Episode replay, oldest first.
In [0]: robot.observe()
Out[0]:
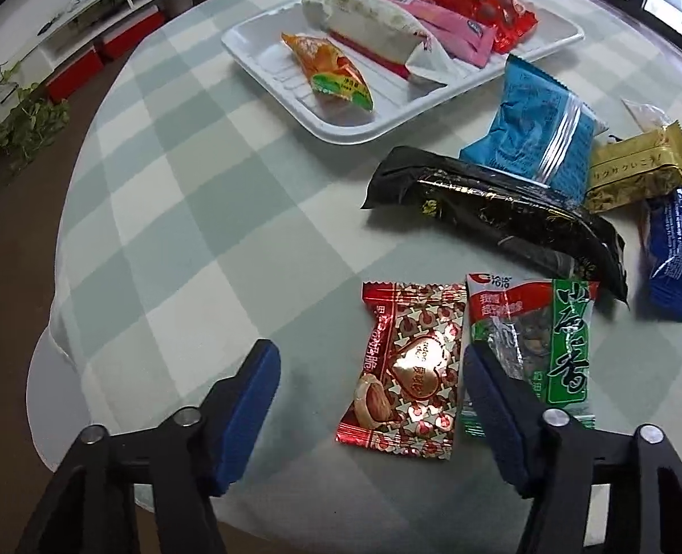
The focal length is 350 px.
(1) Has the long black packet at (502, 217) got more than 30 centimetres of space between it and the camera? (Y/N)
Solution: N.
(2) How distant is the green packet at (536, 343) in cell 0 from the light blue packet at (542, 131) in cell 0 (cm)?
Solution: 11.4
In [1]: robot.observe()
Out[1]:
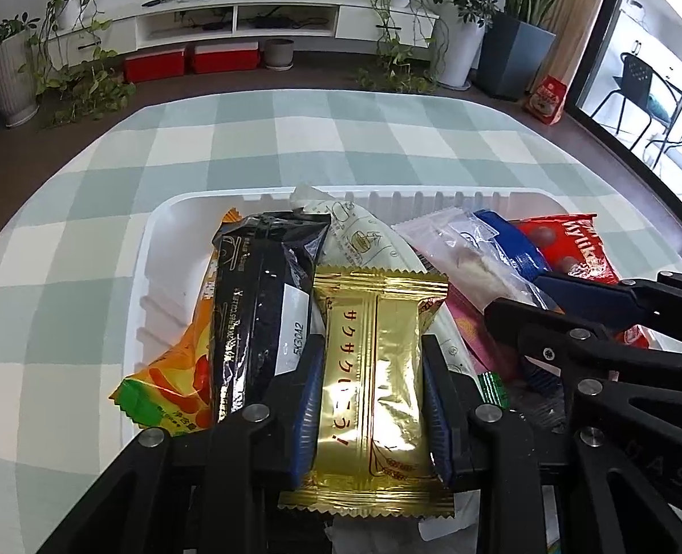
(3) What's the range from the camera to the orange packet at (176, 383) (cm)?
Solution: 11.3
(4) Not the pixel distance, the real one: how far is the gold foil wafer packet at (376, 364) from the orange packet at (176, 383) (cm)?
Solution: 7.2
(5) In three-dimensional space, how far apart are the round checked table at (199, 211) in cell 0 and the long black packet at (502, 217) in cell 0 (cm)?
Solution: 16.6
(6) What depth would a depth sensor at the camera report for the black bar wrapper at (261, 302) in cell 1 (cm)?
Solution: 11.5
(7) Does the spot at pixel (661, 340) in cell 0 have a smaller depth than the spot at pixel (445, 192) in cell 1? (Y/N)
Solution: Y.
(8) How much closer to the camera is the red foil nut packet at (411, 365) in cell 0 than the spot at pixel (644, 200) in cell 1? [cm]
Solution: 128.4
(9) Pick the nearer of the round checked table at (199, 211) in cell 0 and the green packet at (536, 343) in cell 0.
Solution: green packet
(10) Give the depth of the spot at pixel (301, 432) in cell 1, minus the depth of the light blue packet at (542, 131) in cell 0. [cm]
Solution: -8.3
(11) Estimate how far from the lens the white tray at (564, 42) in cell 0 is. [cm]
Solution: 19.4
